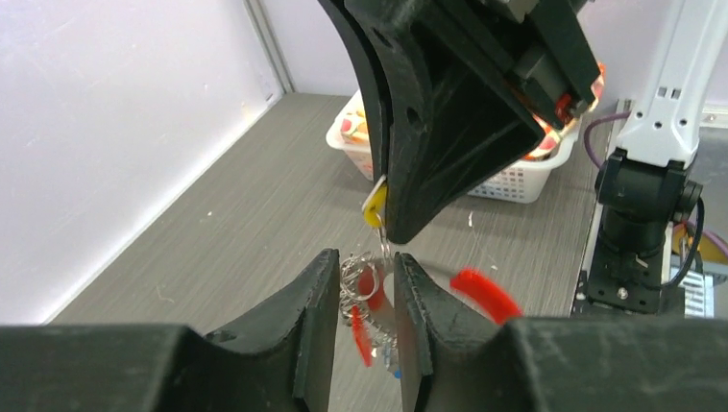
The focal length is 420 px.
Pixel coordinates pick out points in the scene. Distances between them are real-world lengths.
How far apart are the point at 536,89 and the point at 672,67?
31.0 cm

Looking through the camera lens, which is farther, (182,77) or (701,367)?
(182,77)

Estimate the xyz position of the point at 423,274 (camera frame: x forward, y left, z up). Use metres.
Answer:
(0.114, -0.016, -0.019)

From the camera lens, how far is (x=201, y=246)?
2.271 ft

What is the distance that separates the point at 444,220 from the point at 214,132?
0.553 metres

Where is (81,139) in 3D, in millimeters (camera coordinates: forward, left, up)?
(676, 459, 108)

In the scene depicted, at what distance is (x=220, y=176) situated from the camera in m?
0.825

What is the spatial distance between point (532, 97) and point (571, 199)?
0.504m

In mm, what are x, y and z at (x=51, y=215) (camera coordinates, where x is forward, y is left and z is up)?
(658, 494, -15)

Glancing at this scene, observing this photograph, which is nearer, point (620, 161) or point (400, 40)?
point (400, 40)

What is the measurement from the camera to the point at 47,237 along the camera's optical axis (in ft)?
2.164

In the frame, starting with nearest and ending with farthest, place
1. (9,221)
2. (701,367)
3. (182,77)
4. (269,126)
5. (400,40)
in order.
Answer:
(701,367)
(400,40)
(9,221)
(182,77)
(269,126)

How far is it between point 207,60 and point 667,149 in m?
0.801

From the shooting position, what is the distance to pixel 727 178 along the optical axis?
1.744ft

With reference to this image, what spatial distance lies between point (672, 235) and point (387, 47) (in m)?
0.533

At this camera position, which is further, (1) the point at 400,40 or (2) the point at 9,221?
(2) the point at 9,221

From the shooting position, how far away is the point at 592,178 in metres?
0.591

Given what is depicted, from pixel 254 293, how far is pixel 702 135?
69.3cm

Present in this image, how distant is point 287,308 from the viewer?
0.291 ft

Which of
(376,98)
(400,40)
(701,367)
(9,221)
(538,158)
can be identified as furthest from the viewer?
(9,221)

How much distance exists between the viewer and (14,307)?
2.093 ft

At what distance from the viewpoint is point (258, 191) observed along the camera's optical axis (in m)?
0.761

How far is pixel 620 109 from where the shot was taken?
0.681 metres
